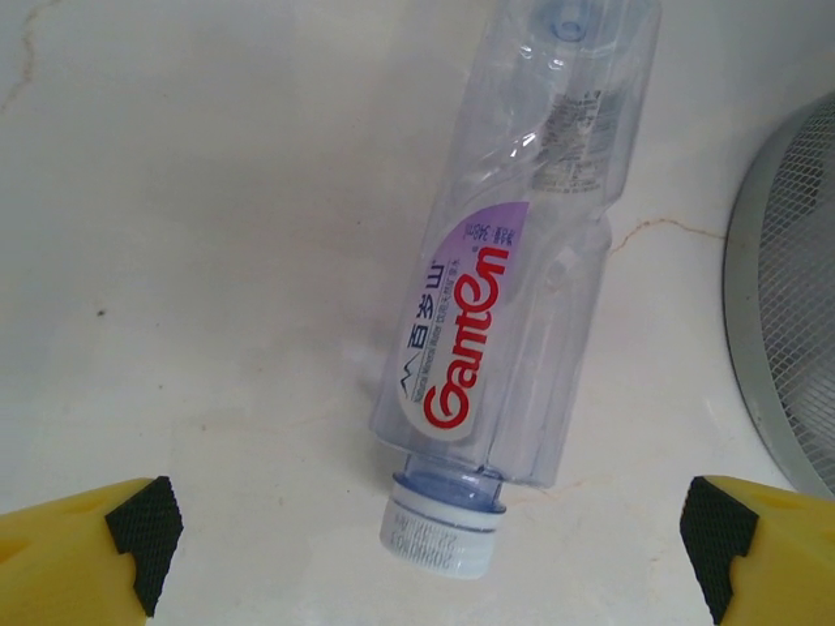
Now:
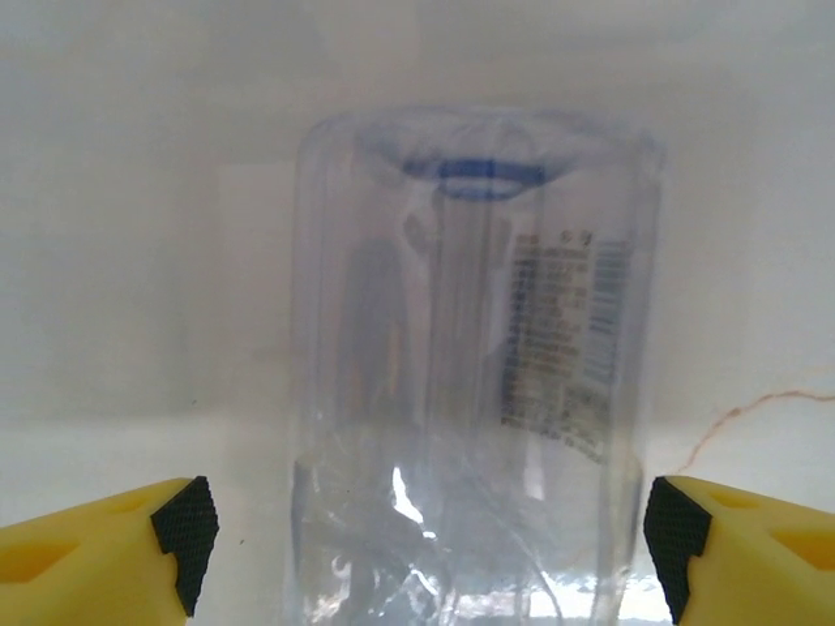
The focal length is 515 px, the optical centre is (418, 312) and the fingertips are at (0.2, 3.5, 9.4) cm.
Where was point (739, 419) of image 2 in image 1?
[648, 228]
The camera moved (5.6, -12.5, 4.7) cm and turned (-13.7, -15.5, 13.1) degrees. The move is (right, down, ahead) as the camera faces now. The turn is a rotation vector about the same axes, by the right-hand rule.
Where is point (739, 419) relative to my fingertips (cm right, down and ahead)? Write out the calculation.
In image 1: (648, 228)
Lens distortion: small
With the camera's turn undone = (648, 228) rotated by (13.7, 15.5, -13.1) degrees = (826, -22)
Disparity in y = -22 − 419 = -441 px
Pixels from centre = -22 − 312 = -334 px
Depth = (focal length × move down − pixels from centre × move ahead) ÷ disparity = (515 × (-12.5) − (-334) × 4.7) ÷ (-441) = (-6437.5 − (-1569.8)) ÷ (-441) = -4867.7 ÷ (-441) = 11.0 cm
Right of the camera = (x − centre x) × depth ÷ focal length = (739 − 418) × 11.0 ÷ 515 = 6.9 cm
Down from the camera = (y − centre y) × depth ÷ focal length = (419 − 312) × 11.0 ÷ 515 = 2.3 cm
From the fingertips = (right, down, depth) − fingertips = (6.9, 2.3, 11.0) − (0.2, 3.5, 9.4) = (6.7, -1.2, 1.6) cm
Is that point where the fingertips would close? no
